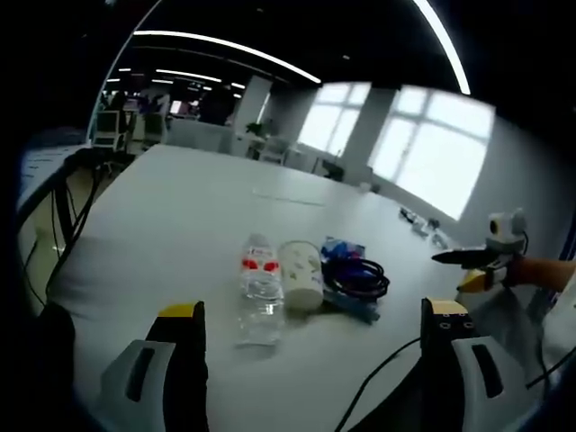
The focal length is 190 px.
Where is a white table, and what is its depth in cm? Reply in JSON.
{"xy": [180, 216], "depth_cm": 31.5}
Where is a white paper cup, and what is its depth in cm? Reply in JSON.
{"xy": [301, 274], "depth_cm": 22.4}
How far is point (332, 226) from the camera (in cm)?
56.4
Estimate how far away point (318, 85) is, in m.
3.842
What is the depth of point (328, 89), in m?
3.619
